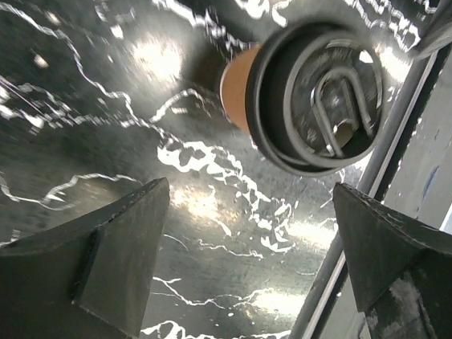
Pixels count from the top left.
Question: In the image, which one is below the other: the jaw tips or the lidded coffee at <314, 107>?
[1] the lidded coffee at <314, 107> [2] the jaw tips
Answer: [2]

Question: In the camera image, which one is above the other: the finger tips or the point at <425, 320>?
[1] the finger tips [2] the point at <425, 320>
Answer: [1]

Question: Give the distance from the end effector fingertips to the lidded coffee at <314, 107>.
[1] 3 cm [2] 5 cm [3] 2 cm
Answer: [2]

